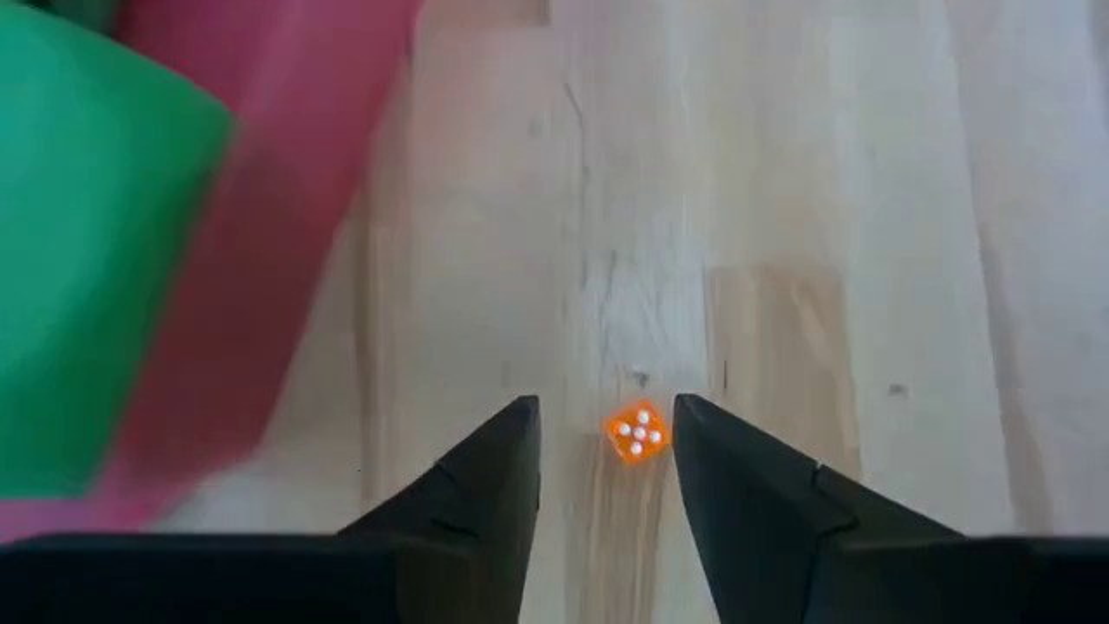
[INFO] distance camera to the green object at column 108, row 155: 9 centimeters
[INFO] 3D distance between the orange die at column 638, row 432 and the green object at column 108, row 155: 13 centimeters
